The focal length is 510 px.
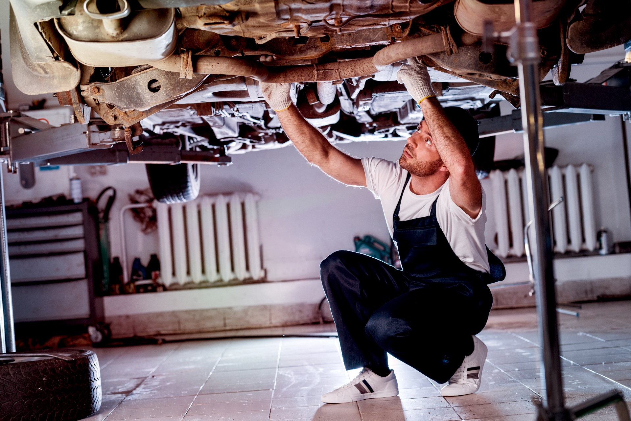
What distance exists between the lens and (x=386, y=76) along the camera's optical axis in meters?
2.06

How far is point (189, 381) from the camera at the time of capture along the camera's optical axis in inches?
104

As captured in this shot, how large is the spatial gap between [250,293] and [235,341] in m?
0.69

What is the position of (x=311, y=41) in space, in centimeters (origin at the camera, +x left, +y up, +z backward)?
(2, 60, -183)

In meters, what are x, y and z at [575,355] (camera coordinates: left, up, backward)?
(-1.31, -0.73, -2.57)

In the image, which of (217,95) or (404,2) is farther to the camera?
(217,95)

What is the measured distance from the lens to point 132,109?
6.37ft

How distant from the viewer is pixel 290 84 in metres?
2.11

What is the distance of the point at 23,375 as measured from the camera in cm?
191

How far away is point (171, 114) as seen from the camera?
8.36 ft

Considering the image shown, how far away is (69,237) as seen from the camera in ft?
13.7

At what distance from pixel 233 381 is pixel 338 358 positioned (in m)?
0.65

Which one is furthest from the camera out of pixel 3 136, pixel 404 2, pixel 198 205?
pixel 198 205

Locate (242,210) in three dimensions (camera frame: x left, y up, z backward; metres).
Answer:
(0.64, 0.00, -4.46)

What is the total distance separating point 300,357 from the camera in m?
3.05

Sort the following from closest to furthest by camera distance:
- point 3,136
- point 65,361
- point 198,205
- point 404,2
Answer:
point 404,2 → point 65,361 → point 3,136 → point 198,205

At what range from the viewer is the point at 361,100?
2502 millimetres

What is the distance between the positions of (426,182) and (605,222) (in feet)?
10.8

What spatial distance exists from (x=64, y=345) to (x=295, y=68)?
11.4 ft

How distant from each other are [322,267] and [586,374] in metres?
1.21

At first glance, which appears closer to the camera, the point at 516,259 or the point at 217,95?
the point at 217,95

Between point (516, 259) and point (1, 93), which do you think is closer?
point (1, 93)

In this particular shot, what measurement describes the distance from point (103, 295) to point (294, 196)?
6.08 ft
